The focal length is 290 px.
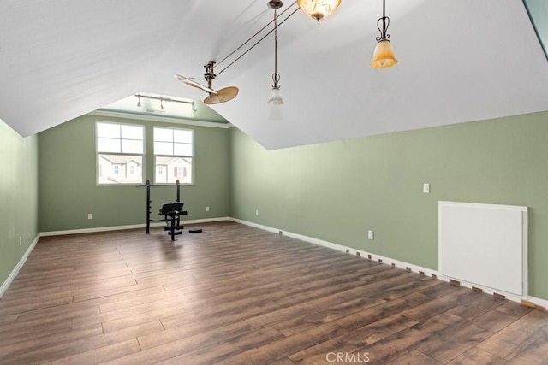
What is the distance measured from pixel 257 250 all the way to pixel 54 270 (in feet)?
9.71

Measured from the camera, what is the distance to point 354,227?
4.84 m

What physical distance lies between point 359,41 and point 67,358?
3535 millimetres

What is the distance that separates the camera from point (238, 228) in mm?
7312

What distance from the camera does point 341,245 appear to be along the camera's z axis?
5.07 metres

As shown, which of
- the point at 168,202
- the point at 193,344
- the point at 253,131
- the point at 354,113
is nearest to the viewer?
the point at 193,344

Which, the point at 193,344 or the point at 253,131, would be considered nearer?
the point at 193,344

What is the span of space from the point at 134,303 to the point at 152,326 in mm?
607

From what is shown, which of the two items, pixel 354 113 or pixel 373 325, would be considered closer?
pixel 373 325

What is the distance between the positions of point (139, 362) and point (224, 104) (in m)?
4.40

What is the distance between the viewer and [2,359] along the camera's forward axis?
1983mm

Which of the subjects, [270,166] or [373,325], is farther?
[270,166]

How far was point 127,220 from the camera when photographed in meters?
7.31

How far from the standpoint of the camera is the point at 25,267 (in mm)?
4086

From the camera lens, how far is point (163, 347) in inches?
84.2

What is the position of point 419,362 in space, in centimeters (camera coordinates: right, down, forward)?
(99, 123, 198)

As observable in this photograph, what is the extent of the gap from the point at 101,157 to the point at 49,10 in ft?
20.9

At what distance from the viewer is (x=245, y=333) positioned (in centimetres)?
233

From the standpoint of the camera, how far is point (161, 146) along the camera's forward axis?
7.84 metres

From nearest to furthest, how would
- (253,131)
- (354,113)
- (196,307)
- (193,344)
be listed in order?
(193,344) → (196,307) → (354,113) → (253,131)

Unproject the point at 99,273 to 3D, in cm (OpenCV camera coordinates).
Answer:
(-231, 122, 385)

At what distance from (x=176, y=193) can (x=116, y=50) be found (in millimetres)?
5719

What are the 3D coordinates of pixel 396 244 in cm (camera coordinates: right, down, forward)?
(177, 89, 418)
